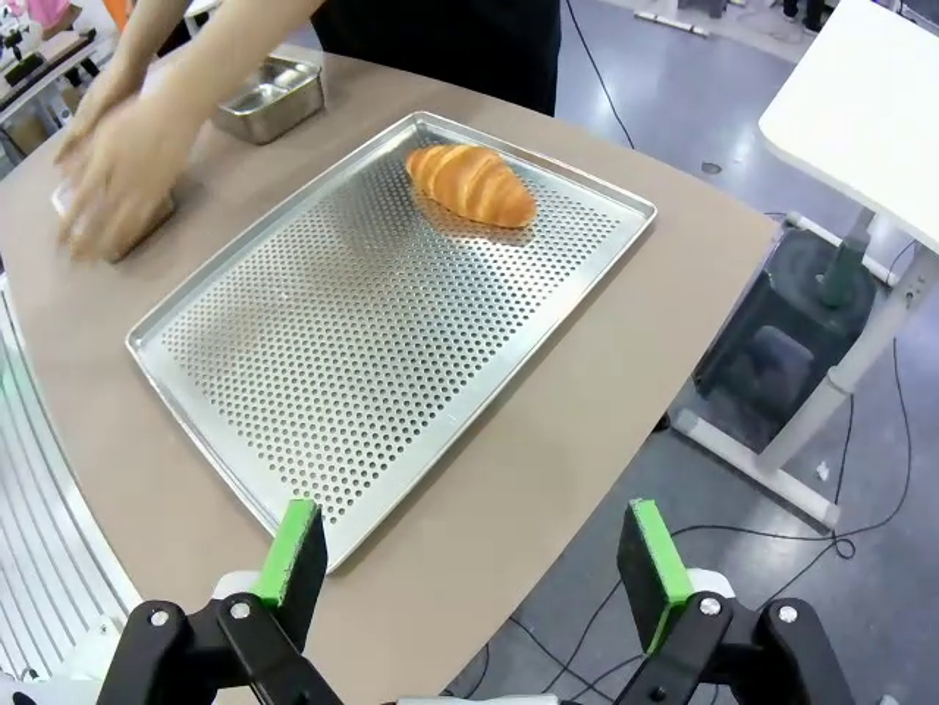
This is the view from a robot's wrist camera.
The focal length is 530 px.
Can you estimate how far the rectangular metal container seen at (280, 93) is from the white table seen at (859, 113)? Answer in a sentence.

In the real scene, the white table seen at (859, 113) and the rectangular metal container seen at (280, 93) are separated by 0.836 m, point to point.

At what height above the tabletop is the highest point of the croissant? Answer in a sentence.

The top of the croissant is 0.051 m above the tabletop.

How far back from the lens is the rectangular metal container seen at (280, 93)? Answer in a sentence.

The z-distance from the camera to the rectangular metal container seen at (280, 93) is 0.660 m.

